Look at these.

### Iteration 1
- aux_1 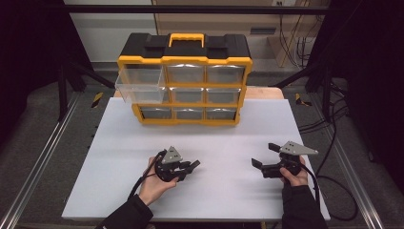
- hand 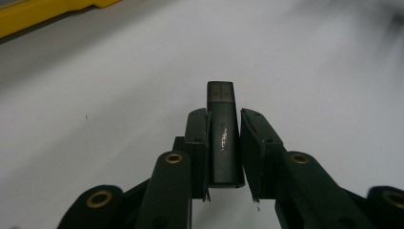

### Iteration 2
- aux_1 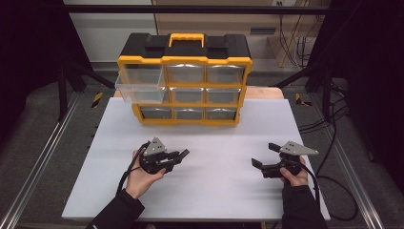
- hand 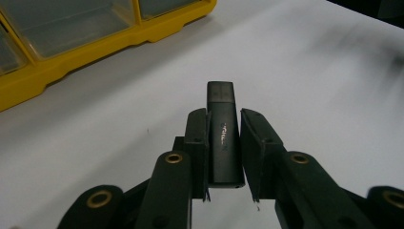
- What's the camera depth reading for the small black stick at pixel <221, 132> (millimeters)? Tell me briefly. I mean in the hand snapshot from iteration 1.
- Roughly 90 mm.
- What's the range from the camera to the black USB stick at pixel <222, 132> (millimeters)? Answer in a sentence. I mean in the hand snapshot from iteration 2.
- The depth is 93 mm.
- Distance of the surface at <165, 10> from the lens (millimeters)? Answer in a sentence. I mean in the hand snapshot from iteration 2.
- The camera is 275 mm from the surface at <165, 10>.
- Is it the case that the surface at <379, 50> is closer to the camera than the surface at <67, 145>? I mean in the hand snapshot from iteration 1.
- no
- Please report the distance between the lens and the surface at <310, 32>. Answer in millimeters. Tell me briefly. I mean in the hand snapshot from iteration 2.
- Approximately 336 mm.
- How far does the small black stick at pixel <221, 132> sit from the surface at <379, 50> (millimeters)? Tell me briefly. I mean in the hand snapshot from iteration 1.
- approx 245 mm
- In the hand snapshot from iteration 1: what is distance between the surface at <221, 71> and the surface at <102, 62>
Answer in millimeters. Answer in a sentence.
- My estimate is 106 mm.
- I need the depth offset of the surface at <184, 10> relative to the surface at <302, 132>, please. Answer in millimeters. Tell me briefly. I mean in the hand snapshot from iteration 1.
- Around 74 mm deeper.
